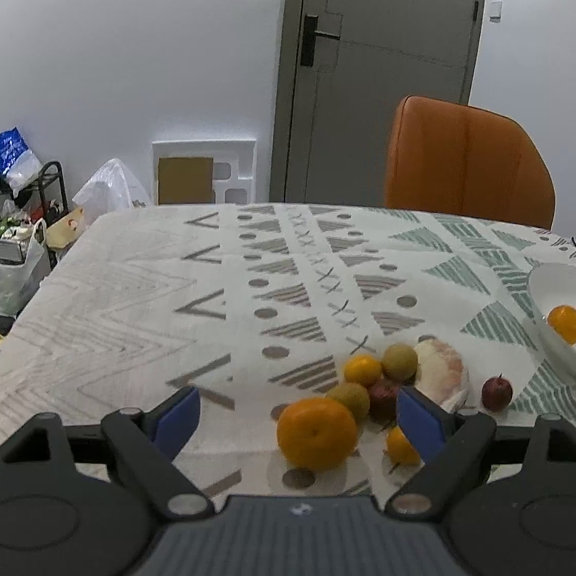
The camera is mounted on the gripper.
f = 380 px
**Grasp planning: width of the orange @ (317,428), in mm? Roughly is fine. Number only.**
43

